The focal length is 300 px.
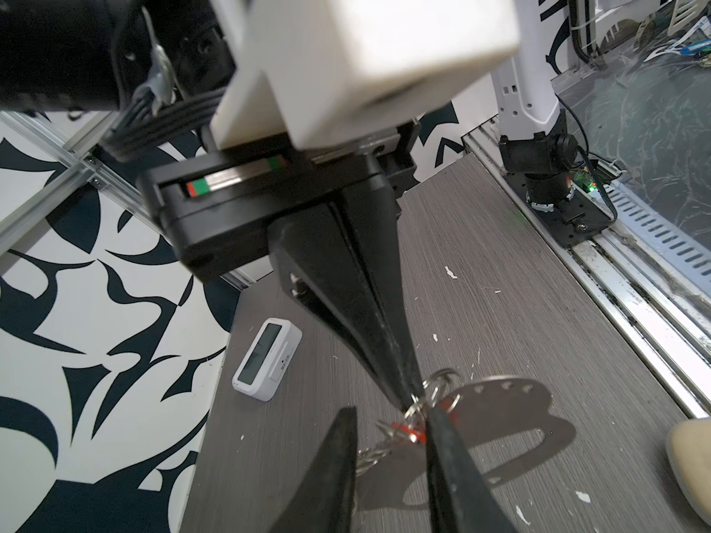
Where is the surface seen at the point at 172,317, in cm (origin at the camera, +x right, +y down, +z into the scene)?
(-40.5, 10.5, 72.7)

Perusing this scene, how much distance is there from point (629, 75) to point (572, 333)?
52.4cm

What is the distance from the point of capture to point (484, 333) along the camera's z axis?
40.8 centimetres

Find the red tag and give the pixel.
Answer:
[406, 429]

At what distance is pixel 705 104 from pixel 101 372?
42.05 inches

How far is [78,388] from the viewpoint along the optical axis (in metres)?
0.55

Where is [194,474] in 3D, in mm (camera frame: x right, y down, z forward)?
(-286, 349, 591)

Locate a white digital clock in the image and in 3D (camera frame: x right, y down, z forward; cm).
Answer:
(268, 360), at (-15.5, 16.0, 57.6)

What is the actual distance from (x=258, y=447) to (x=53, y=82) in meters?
0.54

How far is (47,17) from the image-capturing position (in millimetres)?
102

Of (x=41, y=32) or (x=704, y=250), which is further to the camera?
(x=704, y=250)

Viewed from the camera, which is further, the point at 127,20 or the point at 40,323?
the point at 40,323

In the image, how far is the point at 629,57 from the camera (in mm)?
528

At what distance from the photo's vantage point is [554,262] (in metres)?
0.40

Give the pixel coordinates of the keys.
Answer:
(432, 387)

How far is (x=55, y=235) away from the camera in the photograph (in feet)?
1.99

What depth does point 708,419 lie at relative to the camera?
0.22 m

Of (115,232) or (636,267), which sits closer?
(636,267)

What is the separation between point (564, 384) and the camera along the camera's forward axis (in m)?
0.32

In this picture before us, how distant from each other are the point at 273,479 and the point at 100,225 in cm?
59.0
